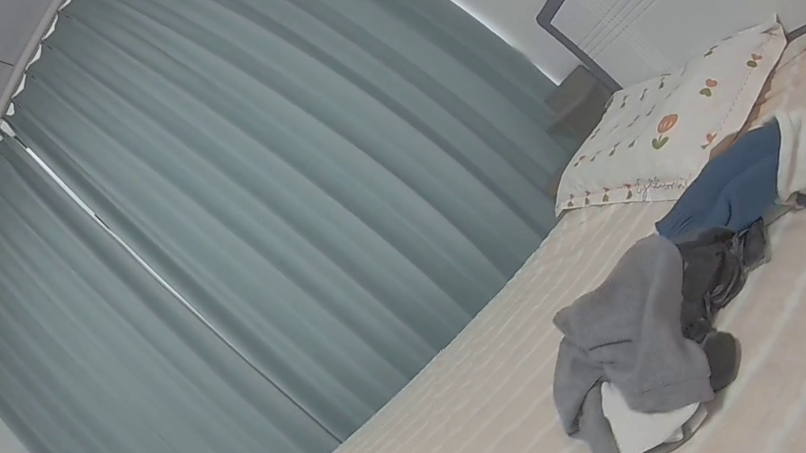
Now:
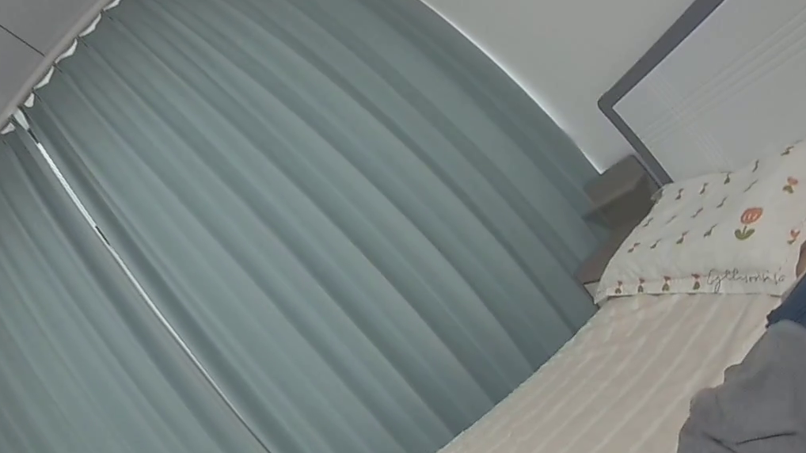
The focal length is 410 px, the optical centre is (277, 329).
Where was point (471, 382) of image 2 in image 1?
[452, 303]
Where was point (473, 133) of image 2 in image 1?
[426, 65]
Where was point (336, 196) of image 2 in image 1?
[304, 149]
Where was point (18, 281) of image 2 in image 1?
[36, 276]
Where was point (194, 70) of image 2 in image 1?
[154, 53]
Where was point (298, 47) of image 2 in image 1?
[246, 11]
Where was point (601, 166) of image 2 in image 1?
[557, 79]
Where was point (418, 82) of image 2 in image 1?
[365, 24]
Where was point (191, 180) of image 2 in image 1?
[171, 156]
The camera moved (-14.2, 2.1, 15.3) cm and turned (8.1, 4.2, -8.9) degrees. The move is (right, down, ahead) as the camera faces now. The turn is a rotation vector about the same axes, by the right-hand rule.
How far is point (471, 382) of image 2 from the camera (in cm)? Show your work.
In image 1: (452, 303)
Lens distortion: too large to triangulate
Depth by eye ~ 141.5 cm
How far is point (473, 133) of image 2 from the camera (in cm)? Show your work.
In image 1: (426, 65)
Lens distortion: too large to triangulate
Depth by eye ~ 137.4 cm
